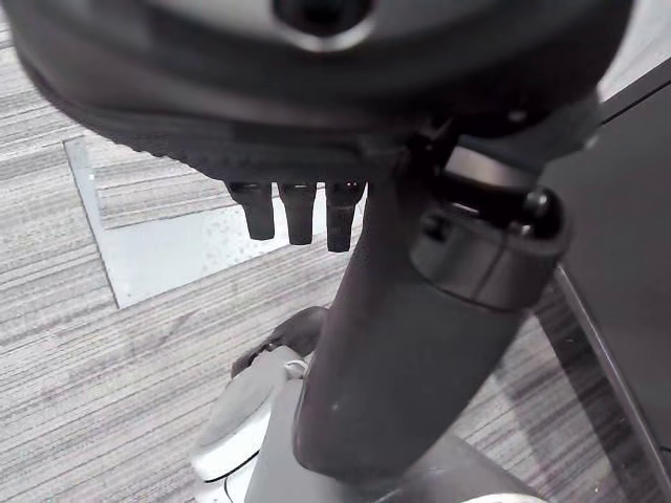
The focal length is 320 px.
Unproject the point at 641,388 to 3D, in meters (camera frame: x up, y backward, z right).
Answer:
(-0.153, -0.376, 0.369)

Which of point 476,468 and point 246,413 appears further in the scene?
point 246,413

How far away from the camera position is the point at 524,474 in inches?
24.75

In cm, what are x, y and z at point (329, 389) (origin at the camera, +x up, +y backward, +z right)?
(-3.2, -7.8, -0.2)

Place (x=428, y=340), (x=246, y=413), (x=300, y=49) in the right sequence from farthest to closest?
(x=246, y=413) → (x=428, y=340) → (x=300, y=49)

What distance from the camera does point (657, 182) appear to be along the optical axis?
0.935 feet

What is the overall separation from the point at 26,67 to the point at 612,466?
1.020 m

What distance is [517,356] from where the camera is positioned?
2.216 feet

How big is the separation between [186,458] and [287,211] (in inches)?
21.17

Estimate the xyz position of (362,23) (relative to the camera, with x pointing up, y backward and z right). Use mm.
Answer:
(28, -37, 3)

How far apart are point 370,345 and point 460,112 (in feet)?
0.155

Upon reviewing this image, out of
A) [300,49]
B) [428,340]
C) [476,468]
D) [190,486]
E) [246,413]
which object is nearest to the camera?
[300,49]

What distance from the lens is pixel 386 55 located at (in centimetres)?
3.9

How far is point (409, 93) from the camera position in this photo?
0.145ft

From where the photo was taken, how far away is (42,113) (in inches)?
22.41

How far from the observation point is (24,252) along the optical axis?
0.515 m

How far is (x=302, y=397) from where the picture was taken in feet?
0.338

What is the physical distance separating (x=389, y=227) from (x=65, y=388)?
63.7cm

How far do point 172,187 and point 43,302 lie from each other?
0.276 meters

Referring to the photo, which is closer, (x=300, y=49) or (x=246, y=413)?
(x=300, y=49)

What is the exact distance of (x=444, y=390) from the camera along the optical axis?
0.066 metres

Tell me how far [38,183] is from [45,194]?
2.4 centimetres

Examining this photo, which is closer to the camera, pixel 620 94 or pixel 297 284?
pixel 620 94
